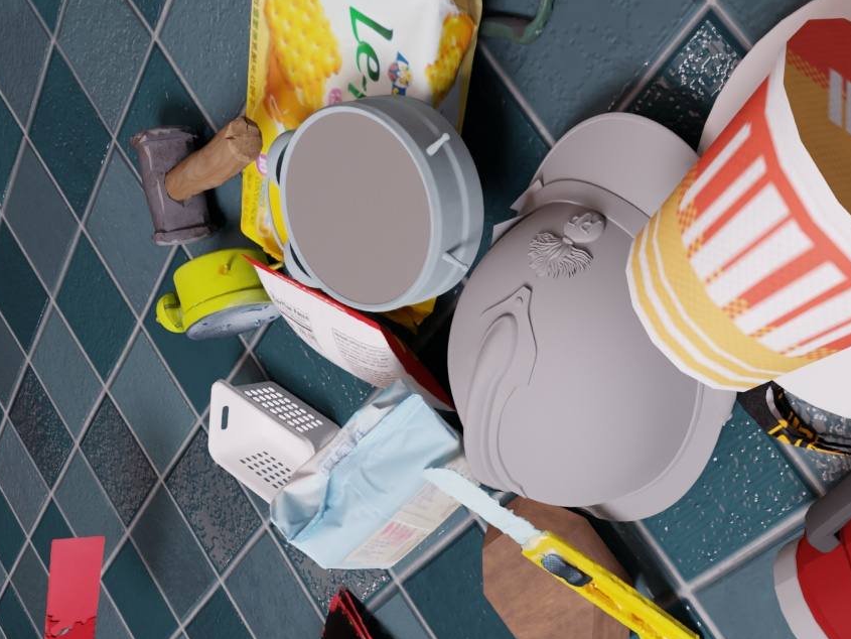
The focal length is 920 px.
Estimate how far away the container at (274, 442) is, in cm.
78.7
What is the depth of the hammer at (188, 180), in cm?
67.1
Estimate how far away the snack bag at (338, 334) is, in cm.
64.9
